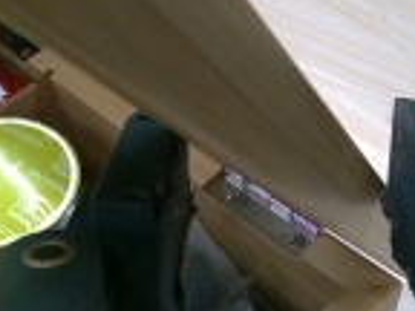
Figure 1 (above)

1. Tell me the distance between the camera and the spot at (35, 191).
It's roughly 210 mm from the lens.
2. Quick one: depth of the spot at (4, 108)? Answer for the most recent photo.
The spot at (4, 108) sits about 233 mm away.
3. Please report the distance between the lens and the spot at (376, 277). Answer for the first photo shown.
Depth: 177 mm.
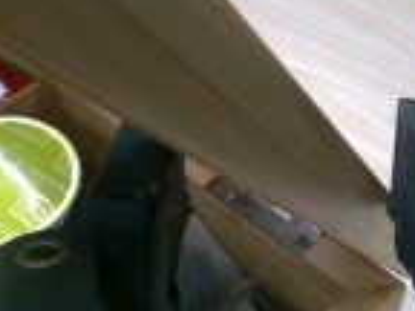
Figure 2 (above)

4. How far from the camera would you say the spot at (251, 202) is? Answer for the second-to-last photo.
Estimated at 199 mm.
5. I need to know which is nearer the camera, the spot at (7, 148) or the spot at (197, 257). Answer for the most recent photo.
the spot at (197, 257)
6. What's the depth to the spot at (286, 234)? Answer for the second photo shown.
Maybe 189 mm.
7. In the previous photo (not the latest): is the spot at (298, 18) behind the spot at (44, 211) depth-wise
yes
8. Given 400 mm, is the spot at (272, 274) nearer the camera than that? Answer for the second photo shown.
yes
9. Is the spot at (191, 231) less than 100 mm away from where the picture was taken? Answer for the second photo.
no
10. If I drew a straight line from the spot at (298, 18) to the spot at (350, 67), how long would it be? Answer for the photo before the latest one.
Roughly 51 mm.
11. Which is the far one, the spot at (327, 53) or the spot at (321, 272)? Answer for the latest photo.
The spot at (327, 53).
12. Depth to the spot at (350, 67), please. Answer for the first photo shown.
Looks like 341 mm.
